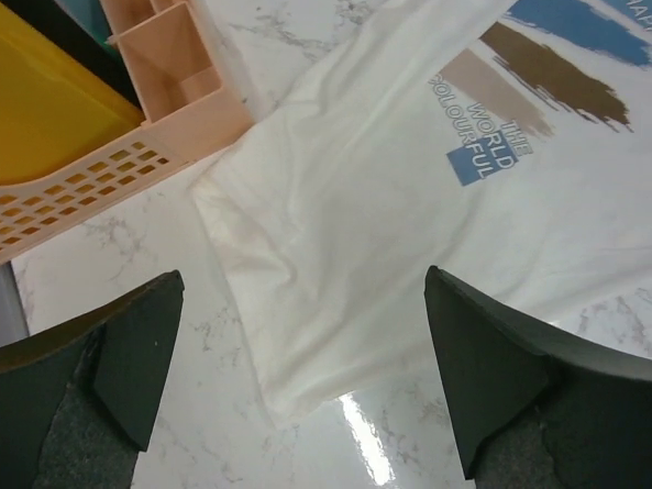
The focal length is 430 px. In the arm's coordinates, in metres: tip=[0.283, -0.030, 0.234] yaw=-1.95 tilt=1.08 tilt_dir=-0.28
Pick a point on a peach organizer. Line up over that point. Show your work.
Peach organizer: pixel (168, 66)
Where the gripper would land: (352, 298)
Error right in the picture ≈ -0.153 m
Error up in the picture ≈ 0.203 m
Picture right, in the arm's axes = (cos(yaw), sin(yaw)) = (cos(-1.95), sin(-1.95)) = (-0.370, -0.929)
Picture up, in the arm's axes = (-sin(yaw), cos(yaw)) = (0.929, -0.370)
Move = error right × picture right + error up × picture up = -0.153 × (-0.370, -0.929) + 0.203 × (0.929, -0.370) = (0.245, 0.067) m
Goal = tip + move = (0.283, -0.030) + (0.245, 0.067) = (0.528, 0.037) m
Length of the move = √(0.245² + 0.067²) = 0.254 m
Lined up already (within 0.02 m)? 0.254 ≥ 0.02, so no
